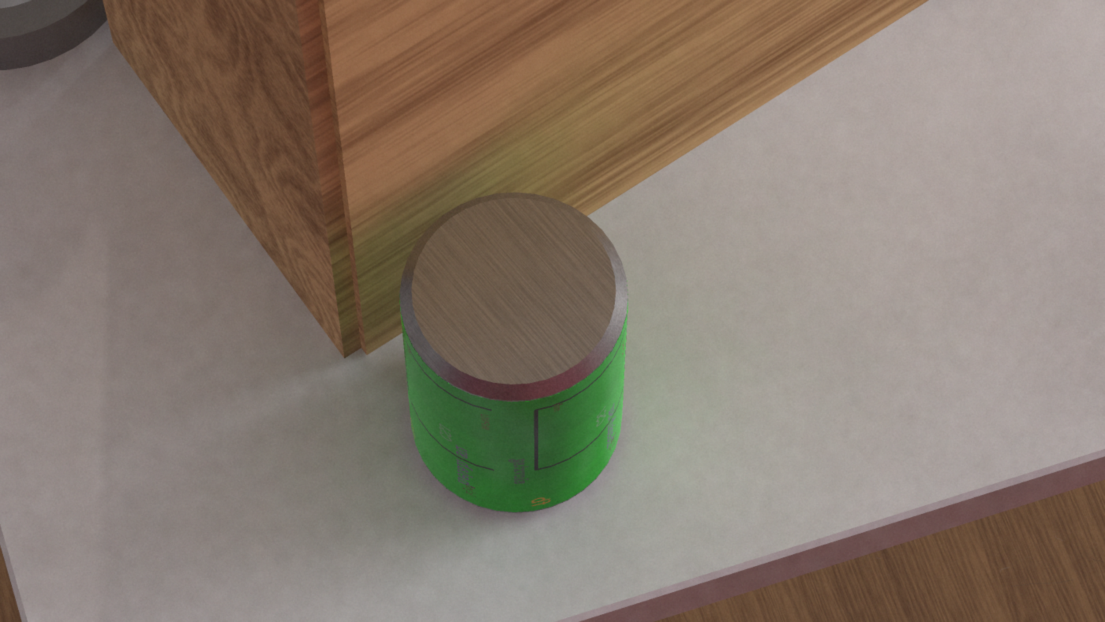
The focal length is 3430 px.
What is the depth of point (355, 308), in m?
1.185
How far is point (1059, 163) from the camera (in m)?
1.248
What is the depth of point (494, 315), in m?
1.102
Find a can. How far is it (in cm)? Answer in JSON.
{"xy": [515, 350], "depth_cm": 109.7}
